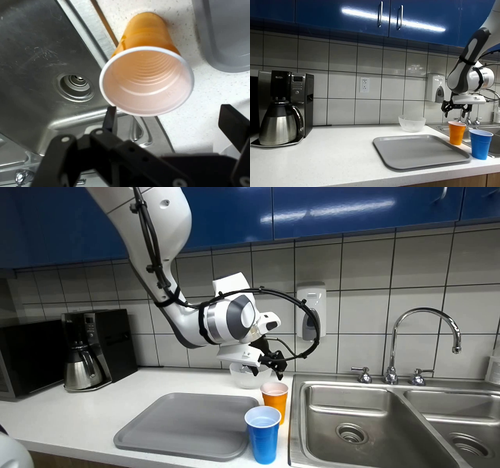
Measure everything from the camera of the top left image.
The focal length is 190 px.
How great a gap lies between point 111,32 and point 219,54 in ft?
0.54

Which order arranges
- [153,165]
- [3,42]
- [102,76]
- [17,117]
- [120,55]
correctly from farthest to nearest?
[17,117] > [3,42] > [102,76] > [120,55] > [153,165]

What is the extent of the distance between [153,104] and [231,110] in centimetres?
9.9

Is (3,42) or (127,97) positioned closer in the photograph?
(127,97)

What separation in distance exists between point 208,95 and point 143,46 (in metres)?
0.25

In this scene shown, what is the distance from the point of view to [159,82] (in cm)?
23.4

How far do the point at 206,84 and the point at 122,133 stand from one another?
26.8cm

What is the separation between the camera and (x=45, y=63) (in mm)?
494

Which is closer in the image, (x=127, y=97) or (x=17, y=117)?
(x=127, y=97)

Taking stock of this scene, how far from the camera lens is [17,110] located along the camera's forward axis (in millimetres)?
577

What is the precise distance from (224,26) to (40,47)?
0.40 m

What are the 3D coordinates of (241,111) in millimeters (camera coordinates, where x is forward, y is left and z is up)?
(347, -217, -33)

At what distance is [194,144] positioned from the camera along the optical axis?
47.2cm

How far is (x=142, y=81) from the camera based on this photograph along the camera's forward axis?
0.24 metres

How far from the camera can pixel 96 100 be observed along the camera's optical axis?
0.57 metres

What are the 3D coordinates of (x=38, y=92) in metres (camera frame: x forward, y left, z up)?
(0.571, 0.254, 0.004)

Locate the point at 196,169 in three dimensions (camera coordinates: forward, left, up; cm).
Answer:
(8.4, -3.2, -3.4)

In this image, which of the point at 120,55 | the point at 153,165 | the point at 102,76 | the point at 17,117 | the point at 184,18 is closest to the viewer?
the point at 153,165

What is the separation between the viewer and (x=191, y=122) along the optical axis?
413 millimetres

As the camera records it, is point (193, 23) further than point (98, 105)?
No

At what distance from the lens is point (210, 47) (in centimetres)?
26.2

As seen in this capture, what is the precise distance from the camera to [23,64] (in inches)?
19.75

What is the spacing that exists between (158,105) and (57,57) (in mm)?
343
